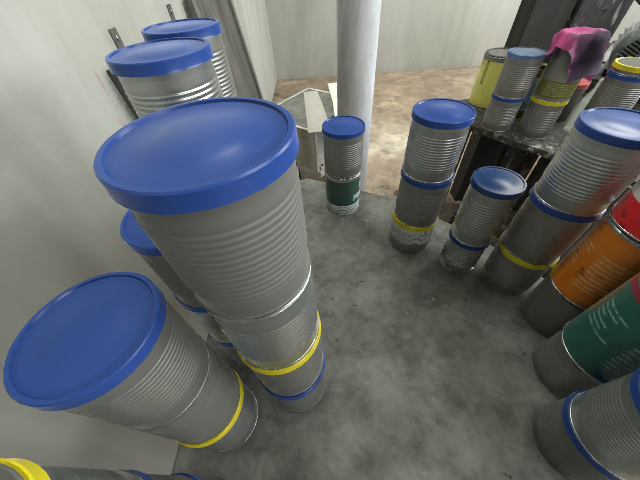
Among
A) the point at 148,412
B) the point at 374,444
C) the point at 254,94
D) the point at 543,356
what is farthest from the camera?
the point at 254,94

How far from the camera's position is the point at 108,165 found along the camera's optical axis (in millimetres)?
131

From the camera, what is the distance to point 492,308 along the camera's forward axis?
1.892 ft

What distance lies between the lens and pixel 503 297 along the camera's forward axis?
1.944ft

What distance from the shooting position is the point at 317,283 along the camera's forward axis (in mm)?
643

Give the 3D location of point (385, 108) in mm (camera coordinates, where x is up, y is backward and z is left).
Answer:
(1293, -2644, -644)

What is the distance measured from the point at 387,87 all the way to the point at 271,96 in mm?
1295

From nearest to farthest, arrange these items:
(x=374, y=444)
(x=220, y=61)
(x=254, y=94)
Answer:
(x=220, y=61) → (x=374, y=444) → (x=254, y=94)

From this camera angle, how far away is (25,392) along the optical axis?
17.6 cm

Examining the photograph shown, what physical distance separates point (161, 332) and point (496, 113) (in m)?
1.186

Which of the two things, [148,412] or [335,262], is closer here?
[148,412]

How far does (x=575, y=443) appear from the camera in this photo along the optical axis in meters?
0.349

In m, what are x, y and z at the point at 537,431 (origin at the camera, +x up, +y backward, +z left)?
(-0.299, -0.419, -0.339)

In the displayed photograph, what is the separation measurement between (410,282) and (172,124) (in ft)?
1.917

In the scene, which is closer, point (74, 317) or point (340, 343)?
point (74, 317)

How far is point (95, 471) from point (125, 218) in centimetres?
21.7

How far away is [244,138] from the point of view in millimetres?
141

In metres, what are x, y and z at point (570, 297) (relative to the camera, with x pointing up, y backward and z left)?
(-0.096, -0.451, -0.420)

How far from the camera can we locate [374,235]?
73.7cm

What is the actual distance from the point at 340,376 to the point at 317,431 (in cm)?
9.4

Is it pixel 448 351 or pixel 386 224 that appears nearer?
pixel 448 351

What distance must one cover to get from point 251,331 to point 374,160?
1994 millimetres

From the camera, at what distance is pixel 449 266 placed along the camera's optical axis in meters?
0.640
